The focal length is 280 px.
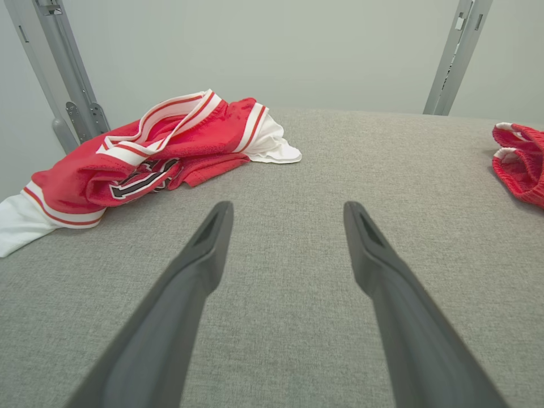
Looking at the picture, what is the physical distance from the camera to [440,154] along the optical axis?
0.337m

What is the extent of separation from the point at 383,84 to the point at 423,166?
514 millimetres

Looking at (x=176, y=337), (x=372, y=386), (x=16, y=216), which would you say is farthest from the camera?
(x=16, y=216)

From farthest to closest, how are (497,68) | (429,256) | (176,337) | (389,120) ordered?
(497,68) → (389,120) → (429,256) → (176,337)

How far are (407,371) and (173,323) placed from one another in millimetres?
52

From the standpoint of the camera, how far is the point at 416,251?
8.96 inches

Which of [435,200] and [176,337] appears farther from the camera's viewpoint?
[435,200]

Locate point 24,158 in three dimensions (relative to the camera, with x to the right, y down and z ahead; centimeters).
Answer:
(-55.7, -10.2, 61.6)

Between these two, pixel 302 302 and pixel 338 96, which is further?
pixel 338 96

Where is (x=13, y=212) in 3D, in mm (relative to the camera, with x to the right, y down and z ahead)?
(-246, 9, 262)

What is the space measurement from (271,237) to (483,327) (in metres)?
0.166

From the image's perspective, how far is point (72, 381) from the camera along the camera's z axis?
0.564 ft

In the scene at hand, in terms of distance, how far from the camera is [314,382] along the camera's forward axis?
170mm

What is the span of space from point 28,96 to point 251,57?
52.9cm

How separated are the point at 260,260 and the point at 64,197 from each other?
16.5cm

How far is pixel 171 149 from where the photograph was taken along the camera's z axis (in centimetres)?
27.5

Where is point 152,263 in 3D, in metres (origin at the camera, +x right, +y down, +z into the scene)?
(-0.095, 0.048, 0.225)

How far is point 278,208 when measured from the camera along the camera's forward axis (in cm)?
26.5

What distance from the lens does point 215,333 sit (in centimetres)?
18.9

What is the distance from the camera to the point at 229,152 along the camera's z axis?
30.2 centimetres

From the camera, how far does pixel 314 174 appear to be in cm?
30.5

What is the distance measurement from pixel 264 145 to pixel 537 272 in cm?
27.5

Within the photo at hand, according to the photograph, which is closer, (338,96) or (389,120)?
(389,120)
